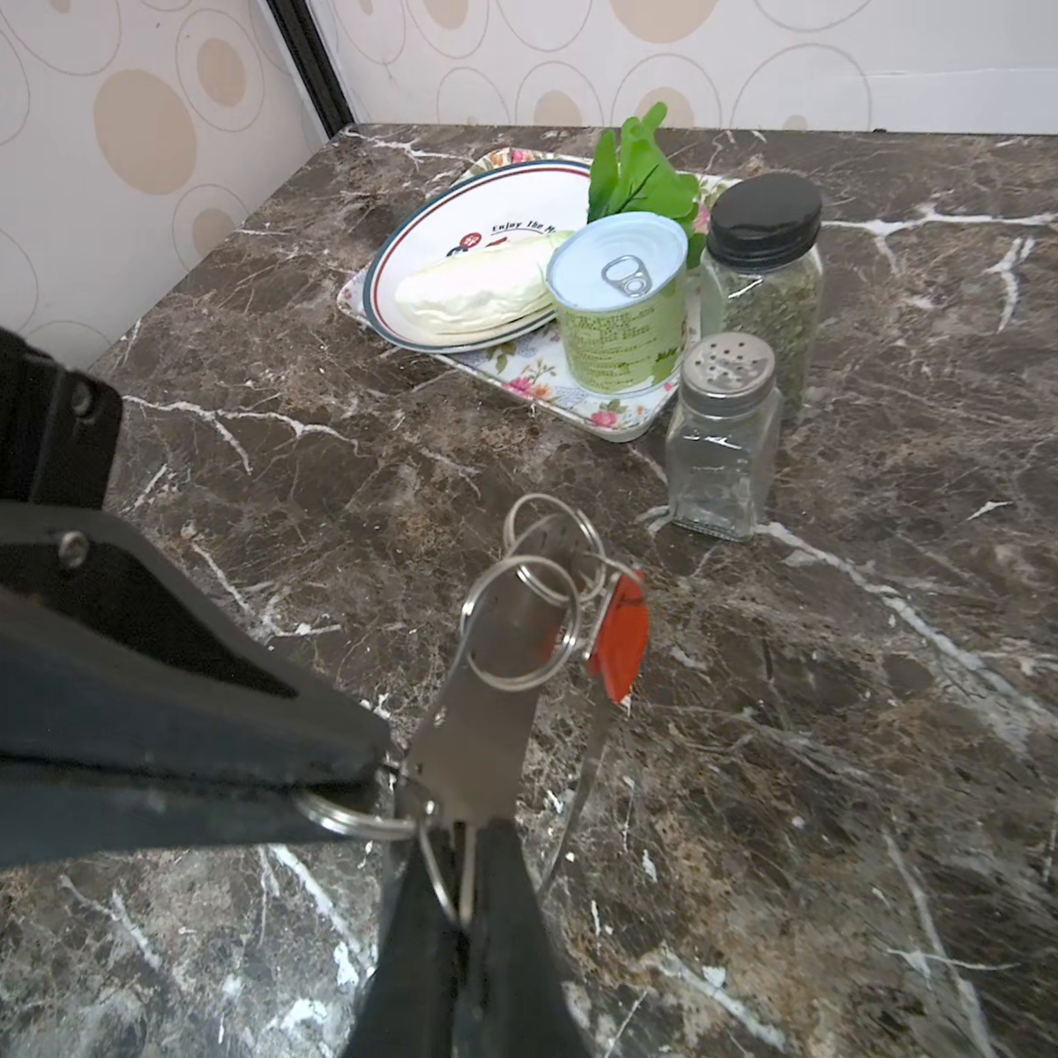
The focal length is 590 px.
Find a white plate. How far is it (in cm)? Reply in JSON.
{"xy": [523, 200], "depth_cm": 47.1}
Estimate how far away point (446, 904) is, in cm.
7.6
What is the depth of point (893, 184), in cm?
37.7
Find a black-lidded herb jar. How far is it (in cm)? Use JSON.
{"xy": [763, 218], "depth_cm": 23.9}
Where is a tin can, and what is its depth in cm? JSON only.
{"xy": [611, 277], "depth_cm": 31.6}
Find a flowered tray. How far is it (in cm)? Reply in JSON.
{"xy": [523, 365], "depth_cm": 39.0}
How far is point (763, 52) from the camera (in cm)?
45.2
